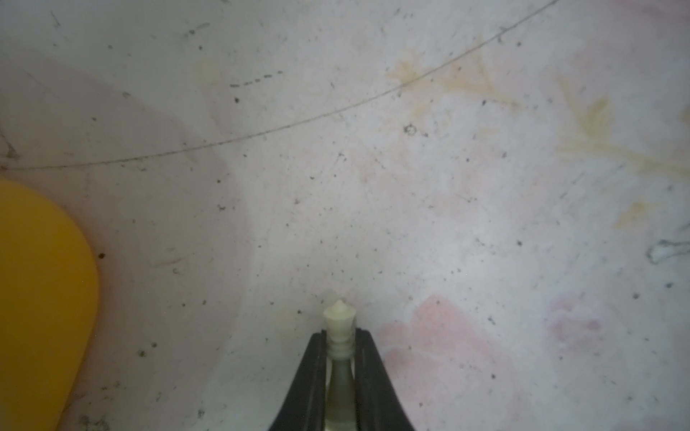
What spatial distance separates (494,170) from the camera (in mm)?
97

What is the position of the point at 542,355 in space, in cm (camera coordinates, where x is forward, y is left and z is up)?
(10.1, -8.4, -5.7)

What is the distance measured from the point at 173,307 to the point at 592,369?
177 mm

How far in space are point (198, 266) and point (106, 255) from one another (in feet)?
0.127

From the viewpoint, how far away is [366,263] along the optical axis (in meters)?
0.100

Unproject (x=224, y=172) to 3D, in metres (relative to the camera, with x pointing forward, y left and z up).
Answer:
(0.098, 0.047, 0.014)

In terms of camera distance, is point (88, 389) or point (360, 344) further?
point (88, 389)

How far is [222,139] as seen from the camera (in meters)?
0.097

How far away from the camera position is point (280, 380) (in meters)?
0.103

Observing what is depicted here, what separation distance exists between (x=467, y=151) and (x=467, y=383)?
9.1 centimetres

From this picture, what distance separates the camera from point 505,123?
0.314ft

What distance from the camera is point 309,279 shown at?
0.329ft

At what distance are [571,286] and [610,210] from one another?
3.2 centimetres

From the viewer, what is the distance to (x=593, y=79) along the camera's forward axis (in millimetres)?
94

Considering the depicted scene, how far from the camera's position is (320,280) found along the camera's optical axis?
100mm
